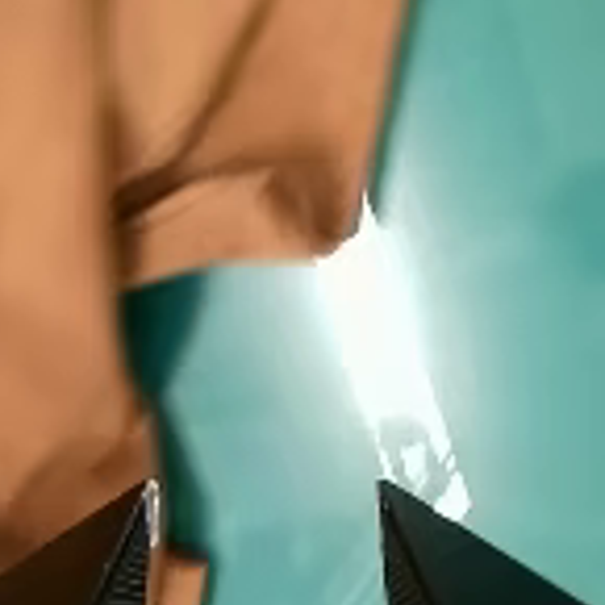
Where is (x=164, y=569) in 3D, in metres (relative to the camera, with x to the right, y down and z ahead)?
(-0.055, 0.107, 0.374)

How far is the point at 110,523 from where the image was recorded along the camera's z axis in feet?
0.552

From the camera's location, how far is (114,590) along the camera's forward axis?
0.522ft

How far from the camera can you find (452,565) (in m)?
0.152

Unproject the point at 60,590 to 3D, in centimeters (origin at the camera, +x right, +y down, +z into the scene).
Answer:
(-3.7, 4.4, 14.0)

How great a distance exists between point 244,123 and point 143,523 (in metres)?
0.177

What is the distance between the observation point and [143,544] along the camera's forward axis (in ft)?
0.590

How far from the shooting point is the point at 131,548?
0.549 ft

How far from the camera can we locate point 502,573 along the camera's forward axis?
0.149 meters

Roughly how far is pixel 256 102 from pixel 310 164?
0.027 m

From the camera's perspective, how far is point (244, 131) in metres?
0.324

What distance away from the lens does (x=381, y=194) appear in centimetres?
32.7

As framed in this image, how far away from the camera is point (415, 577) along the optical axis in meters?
0.162

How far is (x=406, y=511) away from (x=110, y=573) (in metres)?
0.056

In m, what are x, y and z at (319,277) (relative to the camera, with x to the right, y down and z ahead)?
(0.006, -0.009, 0.341)
